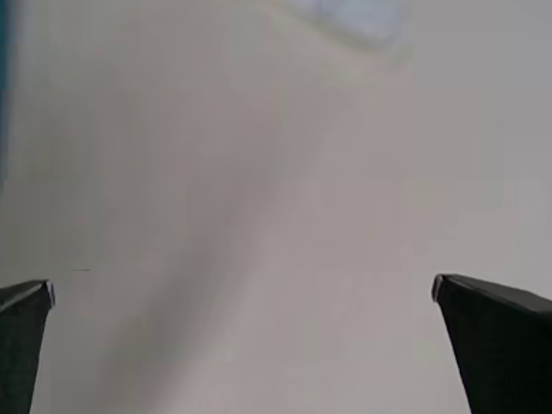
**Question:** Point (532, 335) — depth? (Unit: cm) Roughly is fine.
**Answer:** around 8 cm

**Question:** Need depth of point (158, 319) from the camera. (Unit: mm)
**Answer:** around 176 mm

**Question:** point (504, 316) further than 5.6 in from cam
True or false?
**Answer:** false

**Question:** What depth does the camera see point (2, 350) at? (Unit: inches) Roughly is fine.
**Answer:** around 3 in

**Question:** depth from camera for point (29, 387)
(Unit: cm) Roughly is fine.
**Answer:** around 9 cm

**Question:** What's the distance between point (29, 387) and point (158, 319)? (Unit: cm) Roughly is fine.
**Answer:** around 9 cm

